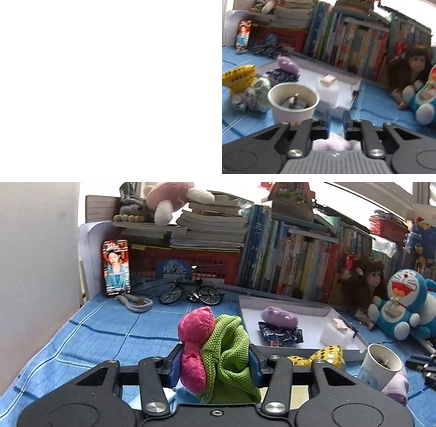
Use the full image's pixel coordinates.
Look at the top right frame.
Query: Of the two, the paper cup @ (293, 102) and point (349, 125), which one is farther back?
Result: That would be the paper cup @ (293, 102).
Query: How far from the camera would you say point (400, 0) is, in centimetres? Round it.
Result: It's about 59 centimetres away.
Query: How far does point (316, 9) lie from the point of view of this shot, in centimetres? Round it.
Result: Somewhere near 55 centimetres.
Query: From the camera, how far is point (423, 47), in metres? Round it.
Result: The camera is 0.41 metres from point (423, 47).
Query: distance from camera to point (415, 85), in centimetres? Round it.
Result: I'd estimate 44 centimetres.
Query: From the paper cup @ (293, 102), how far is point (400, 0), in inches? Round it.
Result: ~31 inches
